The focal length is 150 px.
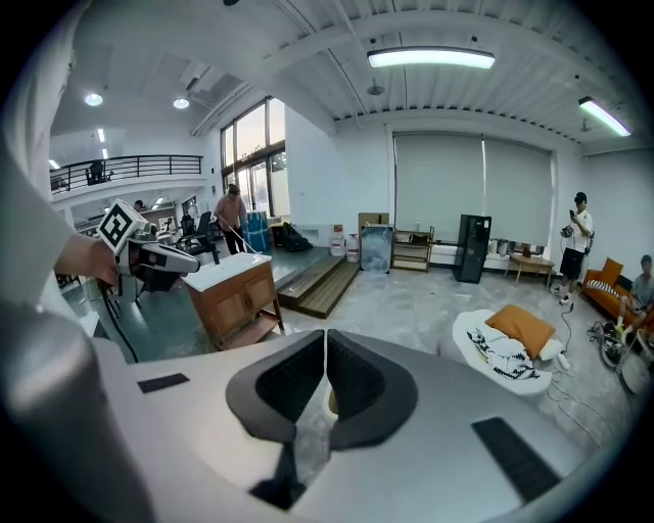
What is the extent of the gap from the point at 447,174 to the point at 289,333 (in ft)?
11.295

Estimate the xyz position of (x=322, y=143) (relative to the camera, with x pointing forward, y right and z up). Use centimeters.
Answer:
(286.1, -15.3, 242.6)

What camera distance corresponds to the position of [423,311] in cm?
151.9

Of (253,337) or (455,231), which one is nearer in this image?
(253,337)

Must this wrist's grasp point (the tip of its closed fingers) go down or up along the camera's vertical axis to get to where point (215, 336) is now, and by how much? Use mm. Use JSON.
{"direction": "down", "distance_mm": 557}

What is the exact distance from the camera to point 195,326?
100.7 centimetres

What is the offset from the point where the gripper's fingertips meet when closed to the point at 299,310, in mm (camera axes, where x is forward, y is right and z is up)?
(1541, -322, -535)

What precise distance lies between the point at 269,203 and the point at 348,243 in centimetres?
282.9

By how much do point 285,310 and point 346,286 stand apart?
866mm

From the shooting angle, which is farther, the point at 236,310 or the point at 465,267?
the point at 465,267

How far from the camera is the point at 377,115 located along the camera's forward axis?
217.7 centimetres

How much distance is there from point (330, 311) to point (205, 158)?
726.9 centimetres

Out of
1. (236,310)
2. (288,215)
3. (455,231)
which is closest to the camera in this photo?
(236,310)

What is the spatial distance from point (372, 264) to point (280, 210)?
9.873ft

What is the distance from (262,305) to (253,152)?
493.6 cm

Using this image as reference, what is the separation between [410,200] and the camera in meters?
2.609

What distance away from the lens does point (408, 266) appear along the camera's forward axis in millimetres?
2567

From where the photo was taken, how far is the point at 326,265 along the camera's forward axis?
8.161 ft

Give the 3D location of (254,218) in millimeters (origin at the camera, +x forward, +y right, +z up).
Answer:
(3000, -1561, 819)

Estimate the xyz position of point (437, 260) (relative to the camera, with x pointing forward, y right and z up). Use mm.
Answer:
(2538, 2015, -72)

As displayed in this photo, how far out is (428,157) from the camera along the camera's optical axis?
7.351 ft

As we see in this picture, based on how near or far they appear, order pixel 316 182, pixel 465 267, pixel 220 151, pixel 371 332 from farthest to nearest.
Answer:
1. pixel 220 151
2. pixel 316 182
3. pixel 465 267
4. pixel 371 332

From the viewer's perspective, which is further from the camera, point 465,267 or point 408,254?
point 408,254

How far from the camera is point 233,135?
159.60 inches

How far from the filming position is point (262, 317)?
1.403 meters

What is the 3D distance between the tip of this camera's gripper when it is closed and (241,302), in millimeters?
1091

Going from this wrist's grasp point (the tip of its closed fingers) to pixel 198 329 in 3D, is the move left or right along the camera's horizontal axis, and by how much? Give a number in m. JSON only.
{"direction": "left", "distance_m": 1.082}
